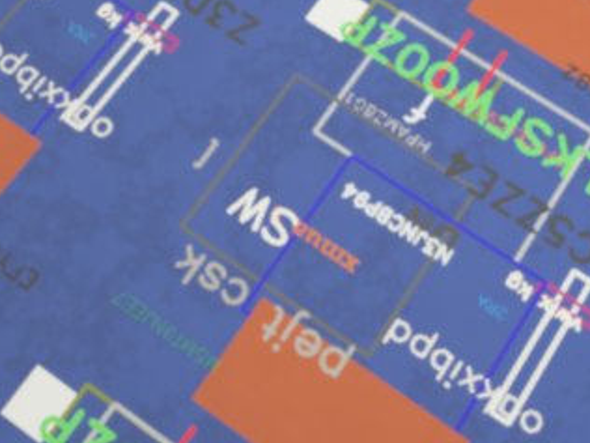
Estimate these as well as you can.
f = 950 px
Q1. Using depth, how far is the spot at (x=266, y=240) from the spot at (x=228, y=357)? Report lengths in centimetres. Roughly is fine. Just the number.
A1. 5

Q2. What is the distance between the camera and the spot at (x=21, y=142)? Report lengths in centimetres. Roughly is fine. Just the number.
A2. 42

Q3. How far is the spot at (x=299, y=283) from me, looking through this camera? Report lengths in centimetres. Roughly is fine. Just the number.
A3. 41

